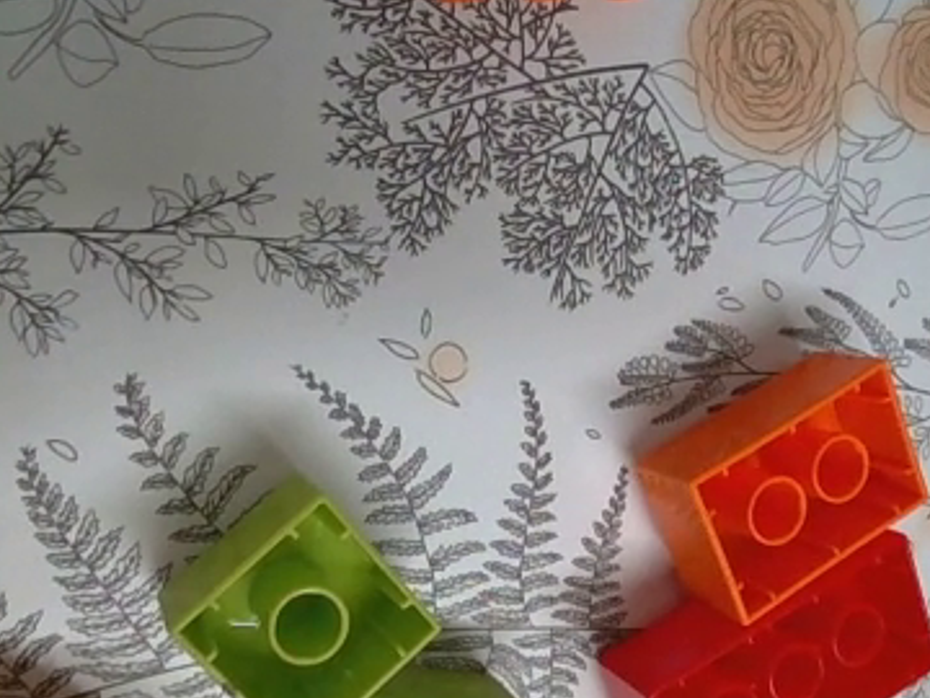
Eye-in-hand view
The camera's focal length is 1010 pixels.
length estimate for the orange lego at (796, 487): 5 cm
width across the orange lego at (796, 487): 4 cm
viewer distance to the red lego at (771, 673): 19 cm
